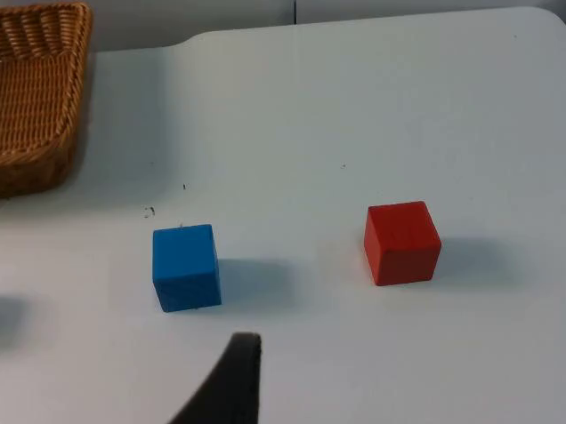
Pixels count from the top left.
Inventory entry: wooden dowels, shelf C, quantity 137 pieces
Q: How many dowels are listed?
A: 137 pieces
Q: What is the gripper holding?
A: Nothing visible
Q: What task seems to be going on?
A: Picking up or sorting blocks
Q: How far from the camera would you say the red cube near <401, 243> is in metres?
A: 0.428 metres
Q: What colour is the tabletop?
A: The tabletop is white or light grey.
